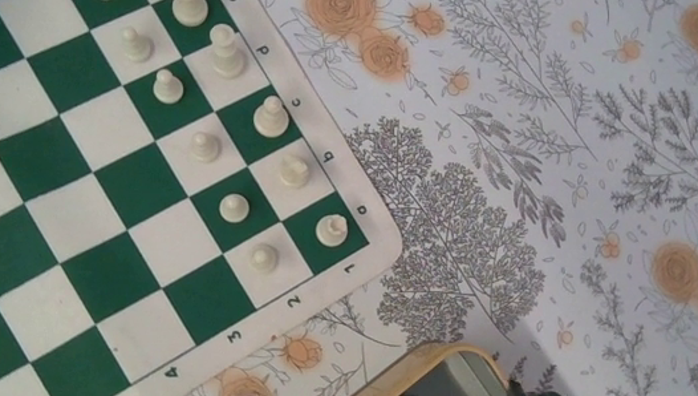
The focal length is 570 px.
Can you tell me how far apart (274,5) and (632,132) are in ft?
0.82

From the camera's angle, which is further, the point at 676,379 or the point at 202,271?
the point at 676,379

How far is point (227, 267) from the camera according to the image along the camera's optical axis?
1.052 feet

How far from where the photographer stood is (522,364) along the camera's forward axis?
0.33 m

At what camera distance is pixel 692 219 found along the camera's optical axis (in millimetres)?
369

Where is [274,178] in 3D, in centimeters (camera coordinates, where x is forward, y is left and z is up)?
(33.4, 4.3, 1.1)

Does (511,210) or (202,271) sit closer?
(202,271)

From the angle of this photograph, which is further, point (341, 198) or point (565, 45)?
point (565, 45)

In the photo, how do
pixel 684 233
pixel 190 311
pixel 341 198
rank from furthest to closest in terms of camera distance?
pixel 684 233, pixel 341 198, pixel 190 311

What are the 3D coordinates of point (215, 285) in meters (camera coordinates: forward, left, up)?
(0.318, 0.073, -0.048)

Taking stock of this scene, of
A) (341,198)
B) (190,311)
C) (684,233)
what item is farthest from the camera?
(684,233)

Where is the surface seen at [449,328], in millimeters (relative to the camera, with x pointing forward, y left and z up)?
(332, -60, -78)

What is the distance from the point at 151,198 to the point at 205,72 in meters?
0.08

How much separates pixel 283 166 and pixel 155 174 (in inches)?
2.79

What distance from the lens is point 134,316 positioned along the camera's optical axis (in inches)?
12.14

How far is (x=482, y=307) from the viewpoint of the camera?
33.7 centimetres

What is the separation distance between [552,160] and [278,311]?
0.20m

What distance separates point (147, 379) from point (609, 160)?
1.022 ft

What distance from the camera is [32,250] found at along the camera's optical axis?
30.8cm

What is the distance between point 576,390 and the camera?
1.100ft

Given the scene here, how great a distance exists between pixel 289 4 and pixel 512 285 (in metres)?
0.22

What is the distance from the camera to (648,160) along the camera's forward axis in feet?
1.23

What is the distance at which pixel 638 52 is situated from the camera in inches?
15.31
